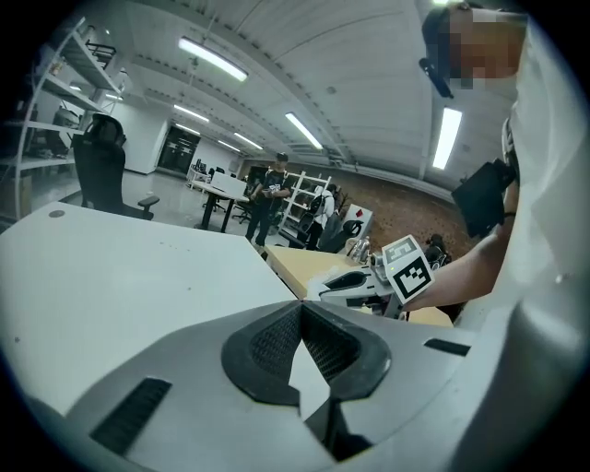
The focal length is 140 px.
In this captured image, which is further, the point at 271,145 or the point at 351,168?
the point at 271,145

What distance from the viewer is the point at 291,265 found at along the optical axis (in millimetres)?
555

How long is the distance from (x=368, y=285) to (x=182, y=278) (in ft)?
1.193

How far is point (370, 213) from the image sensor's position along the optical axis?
108.96 inches

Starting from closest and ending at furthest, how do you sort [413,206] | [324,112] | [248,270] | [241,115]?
1. [248,270]
2. [324,112]
3. [413,206]
4. [241,115]

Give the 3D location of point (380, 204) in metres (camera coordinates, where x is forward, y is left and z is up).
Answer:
(3.170, -2.046, 0.738)

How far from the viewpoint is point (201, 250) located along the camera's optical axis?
36.2cm

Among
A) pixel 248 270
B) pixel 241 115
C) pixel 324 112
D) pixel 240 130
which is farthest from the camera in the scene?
pixel 240 130

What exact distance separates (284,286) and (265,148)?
5.441 m

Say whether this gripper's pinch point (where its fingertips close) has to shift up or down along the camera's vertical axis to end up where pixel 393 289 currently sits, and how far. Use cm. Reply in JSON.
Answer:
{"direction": "down", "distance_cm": 3.3}

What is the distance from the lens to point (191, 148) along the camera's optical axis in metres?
4.308

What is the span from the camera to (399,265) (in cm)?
16.9

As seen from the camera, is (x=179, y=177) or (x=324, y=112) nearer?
(x=324, y=112)

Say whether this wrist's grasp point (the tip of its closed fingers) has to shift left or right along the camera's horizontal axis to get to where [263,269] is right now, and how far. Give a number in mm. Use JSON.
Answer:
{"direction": "left", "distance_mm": 120}

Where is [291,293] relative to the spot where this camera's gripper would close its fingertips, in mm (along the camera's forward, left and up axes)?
(260, 27, -114)

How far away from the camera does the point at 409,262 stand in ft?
0.532

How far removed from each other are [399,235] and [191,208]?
4.890m

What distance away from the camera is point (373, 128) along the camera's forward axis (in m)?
2.009

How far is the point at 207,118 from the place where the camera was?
3442mm

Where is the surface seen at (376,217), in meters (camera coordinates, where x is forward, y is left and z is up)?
(3.190, -1.935, 0.410)

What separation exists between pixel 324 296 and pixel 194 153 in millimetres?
6911

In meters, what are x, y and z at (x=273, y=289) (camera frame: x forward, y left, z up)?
(0.353, 0.067, -0.151)

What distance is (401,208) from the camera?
2.850 meters

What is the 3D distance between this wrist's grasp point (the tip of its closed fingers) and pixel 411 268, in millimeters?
161

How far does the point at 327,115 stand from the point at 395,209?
2.579 metres

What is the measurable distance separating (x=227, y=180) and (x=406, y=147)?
10.590ft

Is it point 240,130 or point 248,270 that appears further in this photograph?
point 240,130
